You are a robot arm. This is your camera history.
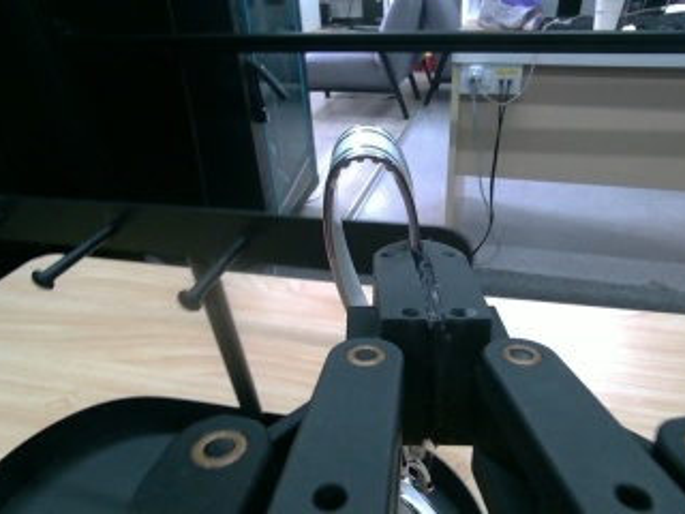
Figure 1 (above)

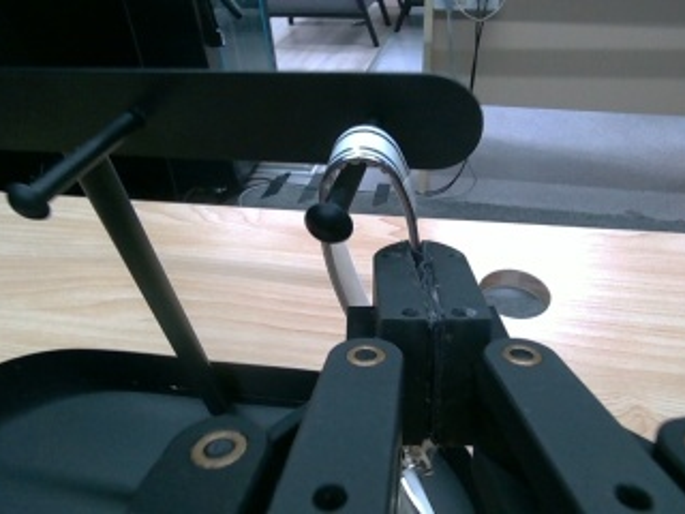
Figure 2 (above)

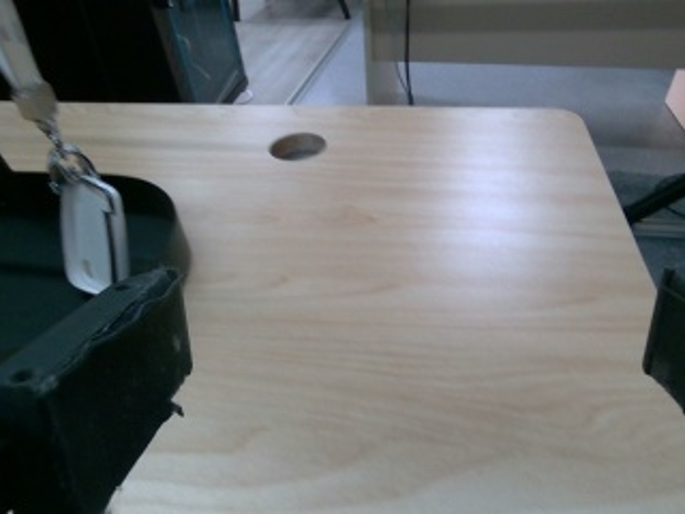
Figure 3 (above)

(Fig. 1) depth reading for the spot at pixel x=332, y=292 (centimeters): 47.0
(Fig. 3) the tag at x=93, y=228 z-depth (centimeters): 26.5
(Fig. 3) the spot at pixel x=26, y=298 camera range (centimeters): 29.4
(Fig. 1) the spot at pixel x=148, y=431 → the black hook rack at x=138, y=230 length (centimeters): 19.2
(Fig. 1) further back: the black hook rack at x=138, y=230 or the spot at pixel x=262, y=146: spot at pixel x=262, y=146
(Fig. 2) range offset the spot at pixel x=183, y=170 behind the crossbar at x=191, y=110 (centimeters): 146.6
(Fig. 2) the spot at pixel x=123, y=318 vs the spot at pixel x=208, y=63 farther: spot at pixel x=208, y=63
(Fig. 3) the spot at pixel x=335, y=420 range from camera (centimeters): 21.3
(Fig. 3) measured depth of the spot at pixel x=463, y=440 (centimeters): 19.9
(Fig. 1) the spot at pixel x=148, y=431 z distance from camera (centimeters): 33.8
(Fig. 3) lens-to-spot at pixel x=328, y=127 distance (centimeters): 43.4
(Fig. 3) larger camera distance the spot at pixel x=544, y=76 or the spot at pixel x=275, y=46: spot at pixel x=275, y=46
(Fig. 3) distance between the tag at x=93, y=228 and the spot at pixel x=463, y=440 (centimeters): 22.1
